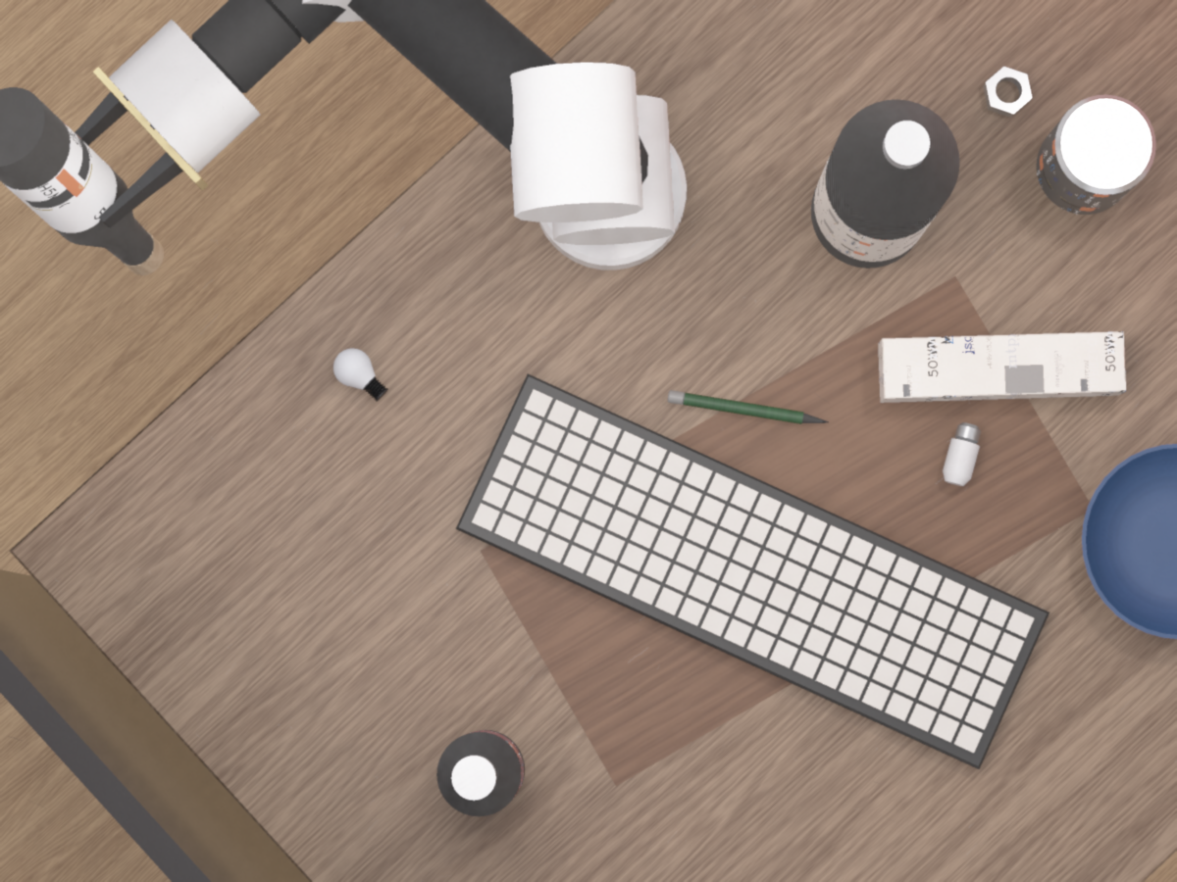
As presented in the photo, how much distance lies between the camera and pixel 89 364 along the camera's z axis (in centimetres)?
333.0

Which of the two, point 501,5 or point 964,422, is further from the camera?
point 501,5

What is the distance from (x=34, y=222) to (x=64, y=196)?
1.098 metres

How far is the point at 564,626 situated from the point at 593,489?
10.7cm

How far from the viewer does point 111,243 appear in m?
2.349

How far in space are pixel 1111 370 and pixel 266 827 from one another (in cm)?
72.3

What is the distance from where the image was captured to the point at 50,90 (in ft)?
10.996

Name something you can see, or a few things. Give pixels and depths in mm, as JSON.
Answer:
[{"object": "box", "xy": [1001, 367], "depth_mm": 2427}, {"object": "bottle", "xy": [884, 182], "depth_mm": 2203}]

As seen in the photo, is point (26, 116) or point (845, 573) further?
point (845, 573)

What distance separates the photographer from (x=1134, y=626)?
2417mm

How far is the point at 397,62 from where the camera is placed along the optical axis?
11.001 ft

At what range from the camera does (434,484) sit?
2459 millimetres

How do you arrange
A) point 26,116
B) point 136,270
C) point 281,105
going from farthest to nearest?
point 281,105, point 136,270, point 26,116

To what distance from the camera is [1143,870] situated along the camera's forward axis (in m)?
2.435

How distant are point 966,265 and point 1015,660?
30.4 centimetres

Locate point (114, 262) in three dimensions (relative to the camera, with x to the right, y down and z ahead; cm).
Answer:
(-49.0, -18.5, 333.8)

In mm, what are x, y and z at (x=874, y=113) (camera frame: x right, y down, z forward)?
(197, -226, 2228)

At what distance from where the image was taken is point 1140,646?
2448 mm
